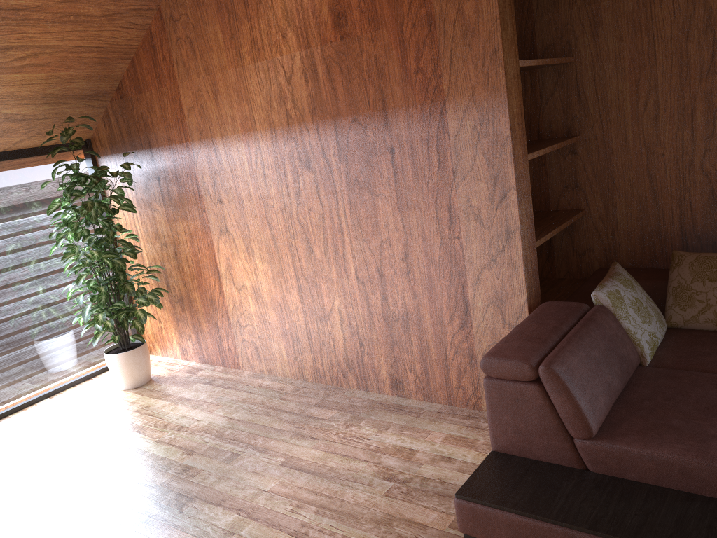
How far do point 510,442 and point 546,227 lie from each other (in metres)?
1.16

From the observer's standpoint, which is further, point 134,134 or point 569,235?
point 134,134

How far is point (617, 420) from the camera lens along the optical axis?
207 cm

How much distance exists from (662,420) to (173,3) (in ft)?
10.1

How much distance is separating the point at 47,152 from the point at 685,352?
3.79 metres

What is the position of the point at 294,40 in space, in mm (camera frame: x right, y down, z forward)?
(-353, -1099, 2948)

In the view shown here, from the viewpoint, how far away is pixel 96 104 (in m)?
3.88

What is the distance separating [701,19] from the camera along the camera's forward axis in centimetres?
269

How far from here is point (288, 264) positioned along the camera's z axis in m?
3.41

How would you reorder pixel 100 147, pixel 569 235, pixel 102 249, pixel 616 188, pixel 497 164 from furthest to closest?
pixel 100 147
pixel 102 249
pixel 569 235
pixel 616 188
pixel 497 164

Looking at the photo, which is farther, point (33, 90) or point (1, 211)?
point (1, 211)

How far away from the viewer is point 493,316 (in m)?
2.75

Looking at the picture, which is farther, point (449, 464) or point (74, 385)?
point (74, 385)

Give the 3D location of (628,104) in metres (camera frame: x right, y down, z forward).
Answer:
(1.24, -0.80, 2.96)

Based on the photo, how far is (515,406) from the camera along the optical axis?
2.14 meters

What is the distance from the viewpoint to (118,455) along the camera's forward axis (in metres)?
3.07

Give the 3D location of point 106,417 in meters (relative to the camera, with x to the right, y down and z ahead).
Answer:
(-1.50, 0.83, 3.55)

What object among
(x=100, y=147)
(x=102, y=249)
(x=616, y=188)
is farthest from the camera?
(x=100, y=147)

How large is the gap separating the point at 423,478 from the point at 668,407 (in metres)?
0.95

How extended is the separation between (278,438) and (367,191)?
1.26 metres

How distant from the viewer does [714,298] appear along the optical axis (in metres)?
2.62

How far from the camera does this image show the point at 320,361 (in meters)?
3.48

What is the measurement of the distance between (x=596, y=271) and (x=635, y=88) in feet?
2.97
